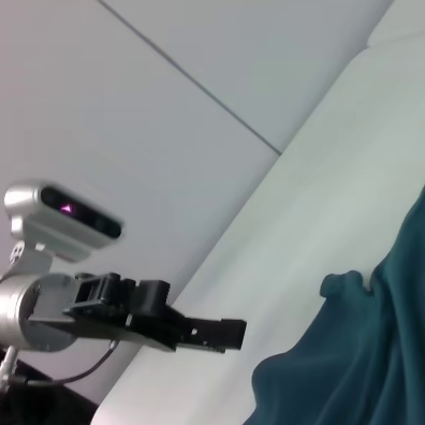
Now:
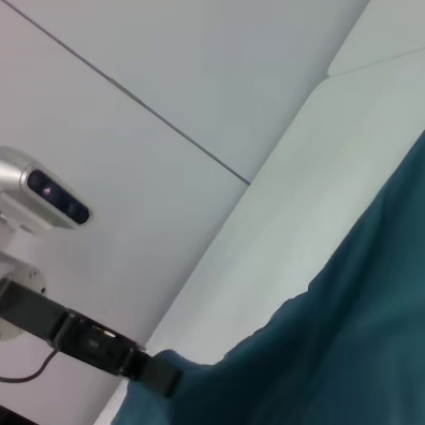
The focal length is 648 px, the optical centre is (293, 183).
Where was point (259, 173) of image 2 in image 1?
[291, 143]
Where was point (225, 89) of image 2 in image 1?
[261, 54]
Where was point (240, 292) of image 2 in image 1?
[267, 261]
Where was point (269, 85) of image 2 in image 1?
[306, 53]
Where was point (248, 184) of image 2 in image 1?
[279, 153]
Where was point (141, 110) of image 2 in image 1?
[175, 70]
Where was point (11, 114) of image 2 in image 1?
[45, 67]
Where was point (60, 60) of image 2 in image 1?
[96, 15]
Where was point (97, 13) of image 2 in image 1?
out of view
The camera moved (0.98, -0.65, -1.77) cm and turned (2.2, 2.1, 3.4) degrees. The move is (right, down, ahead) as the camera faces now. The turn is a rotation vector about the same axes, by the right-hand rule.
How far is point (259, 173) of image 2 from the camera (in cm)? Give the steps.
In image 1: (291, 143)
Lens distortion: small
With the camera's turn undone = (291, 143) rotated by (-2.2, -2.1, -3.4) degrees = (266, 169)
Parallax in x = 266 - 259 = 7 px, too small to triangulate
Depth: about 94.8 cm
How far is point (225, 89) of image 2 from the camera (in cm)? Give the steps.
In image 1: (261, 54)
Lens distortion: small
With the camera's turn undone = (261, 54) rotated by (-2.2, -2.1, -3.4) degrees = (231, 82)
Parallax in y = 82 - 89 = -7 px, too small to triangulate
Depth: about 94.9 cm
